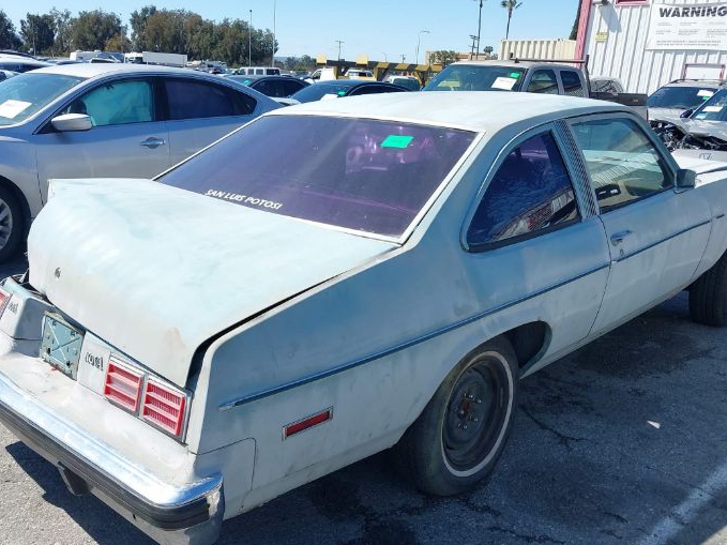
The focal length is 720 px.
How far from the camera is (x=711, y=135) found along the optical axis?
321 inches

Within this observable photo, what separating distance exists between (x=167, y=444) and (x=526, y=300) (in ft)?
5.17

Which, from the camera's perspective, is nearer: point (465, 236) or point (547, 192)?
point (465, 236)

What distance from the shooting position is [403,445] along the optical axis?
9.13 ft

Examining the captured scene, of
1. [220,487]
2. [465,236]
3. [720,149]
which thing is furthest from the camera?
[720,149]

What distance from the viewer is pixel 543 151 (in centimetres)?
332

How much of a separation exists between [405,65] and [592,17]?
59.3 feet

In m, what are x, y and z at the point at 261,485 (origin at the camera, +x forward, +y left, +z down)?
(2.15, 0.31, 0.65)

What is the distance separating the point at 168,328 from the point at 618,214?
2451 mm

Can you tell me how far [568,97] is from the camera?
13.0 ft

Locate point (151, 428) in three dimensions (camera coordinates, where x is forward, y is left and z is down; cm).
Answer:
(214, 64, 47)

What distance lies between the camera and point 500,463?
3303mm

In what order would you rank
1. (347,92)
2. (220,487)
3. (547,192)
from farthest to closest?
(347,92) → (547,192) → (220,487)

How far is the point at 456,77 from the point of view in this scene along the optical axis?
10.5 metres

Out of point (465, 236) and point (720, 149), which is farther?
point (720, 149)

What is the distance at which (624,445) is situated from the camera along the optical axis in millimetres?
3508

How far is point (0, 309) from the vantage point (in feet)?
9.35

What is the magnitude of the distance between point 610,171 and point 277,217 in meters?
1.90

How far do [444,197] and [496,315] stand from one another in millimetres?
500

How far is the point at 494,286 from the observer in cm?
281

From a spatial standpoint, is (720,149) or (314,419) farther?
(720,149)

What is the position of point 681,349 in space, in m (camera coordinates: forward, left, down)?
(4.77, -2.10, 0.51)

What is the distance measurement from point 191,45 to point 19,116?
72429 mm
